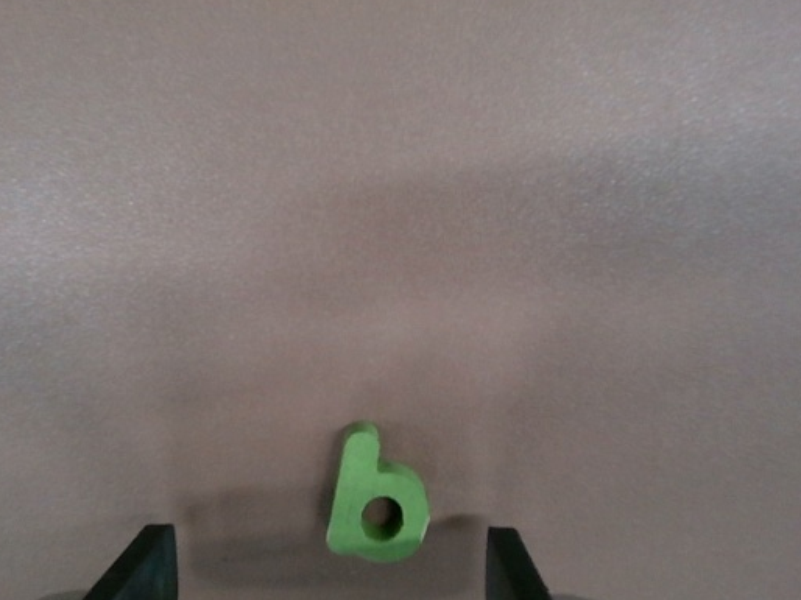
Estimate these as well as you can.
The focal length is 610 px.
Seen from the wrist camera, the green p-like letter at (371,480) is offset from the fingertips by 1.1 centimeters right.
